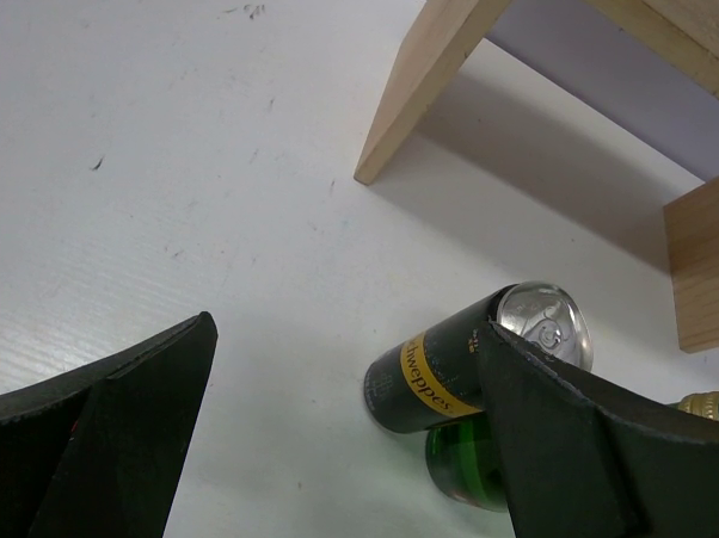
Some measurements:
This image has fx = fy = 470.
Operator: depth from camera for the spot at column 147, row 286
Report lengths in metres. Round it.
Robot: 0.29
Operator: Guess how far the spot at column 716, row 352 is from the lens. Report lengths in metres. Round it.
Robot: 0.50
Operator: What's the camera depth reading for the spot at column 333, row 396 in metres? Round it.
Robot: 0.31
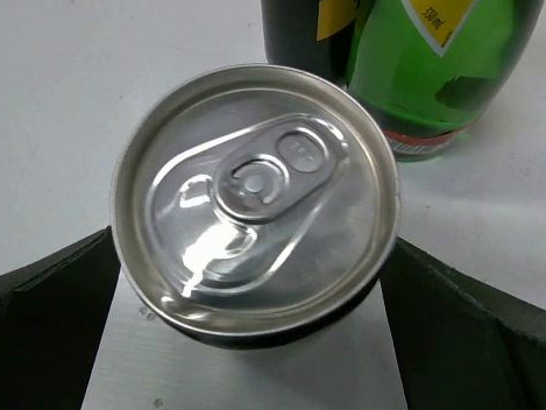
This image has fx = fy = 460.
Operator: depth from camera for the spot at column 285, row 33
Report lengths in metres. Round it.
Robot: 0.22
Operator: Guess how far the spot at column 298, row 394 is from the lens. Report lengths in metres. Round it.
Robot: 0.21
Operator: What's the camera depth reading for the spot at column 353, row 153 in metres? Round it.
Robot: 0.12
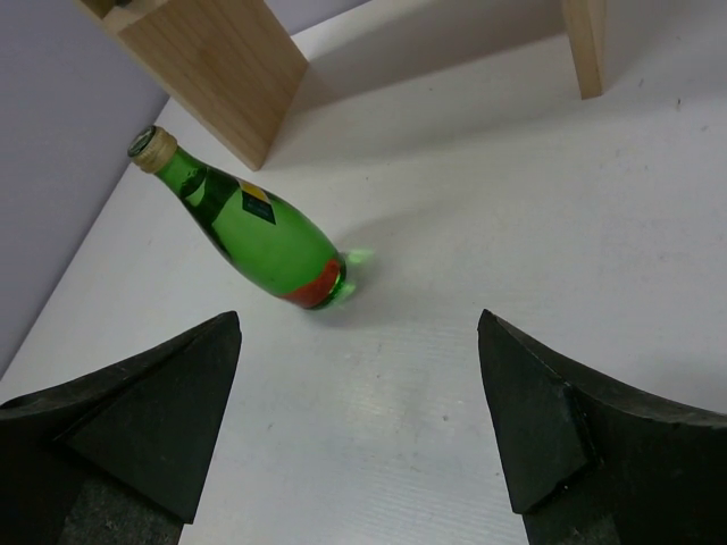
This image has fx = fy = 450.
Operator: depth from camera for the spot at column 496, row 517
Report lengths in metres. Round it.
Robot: 0.24
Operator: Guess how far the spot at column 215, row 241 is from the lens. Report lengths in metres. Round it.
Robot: 0.32
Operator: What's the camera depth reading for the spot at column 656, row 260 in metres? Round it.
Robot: 0.27
